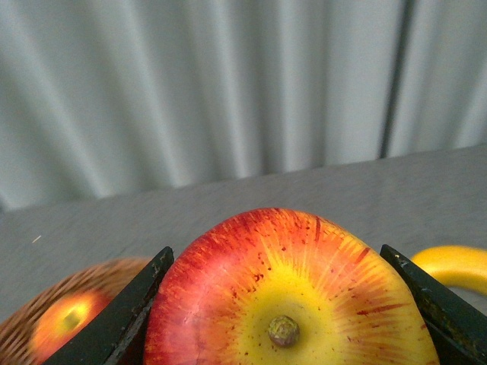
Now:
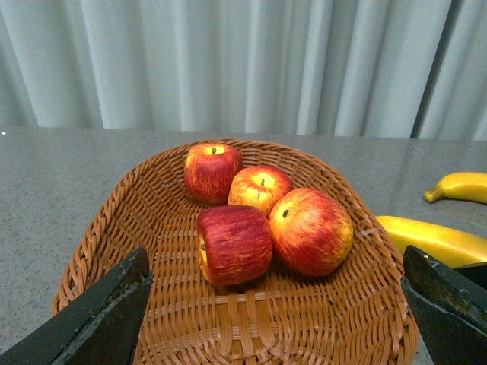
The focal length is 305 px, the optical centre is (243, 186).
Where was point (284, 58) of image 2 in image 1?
[165, 103]
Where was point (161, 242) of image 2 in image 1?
out of view
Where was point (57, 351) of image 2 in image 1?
on the gripper
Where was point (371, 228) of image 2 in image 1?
out of view
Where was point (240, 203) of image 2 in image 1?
out of view
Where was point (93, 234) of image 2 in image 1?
out of view
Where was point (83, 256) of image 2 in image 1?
out of view
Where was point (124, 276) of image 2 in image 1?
on the gripper
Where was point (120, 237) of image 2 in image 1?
out of view
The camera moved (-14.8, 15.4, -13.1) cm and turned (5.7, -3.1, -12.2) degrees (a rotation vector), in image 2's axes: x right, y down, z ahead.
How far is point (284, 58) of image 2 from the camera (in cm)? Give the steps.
Same point in image 1: (165, 103)
Lens distortion: small
With the camera's turn undone = (165, 103) rotated by (-5.7, 3.1, 12.2) degrees = (199, 123)
Shift in x = 199 - 284 = -85 px
Pixels from centre = 199 - 243 = -44 px
Depth = (focal length · move right - pixels from centre · move ahead) / shift = (305 · (-14.8) - (-44) · (-13.1)) / (-85) = (-4514 - 576.4) / (-85) = -5090.4 / (-85) = 59.9 cm
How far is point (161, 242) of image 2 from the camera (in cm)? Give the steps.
Same point in image 1: out of view, so can't triangulate
Estimated depth ≈ 31.2 cm
